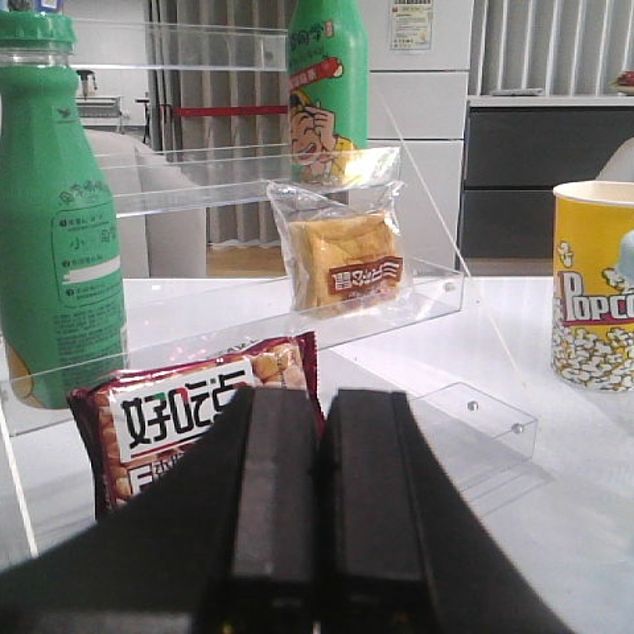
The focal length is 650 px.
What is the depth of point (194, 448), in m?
0.094
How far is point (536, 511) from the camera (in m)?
0.437
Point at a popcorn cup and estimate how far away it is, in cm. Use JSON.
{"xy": [601, 313], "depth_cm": 57.7}
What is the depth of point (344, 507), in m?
0.080
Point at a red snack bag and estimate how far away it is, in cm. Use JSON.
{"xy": [140, 419], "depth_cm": 33.0}
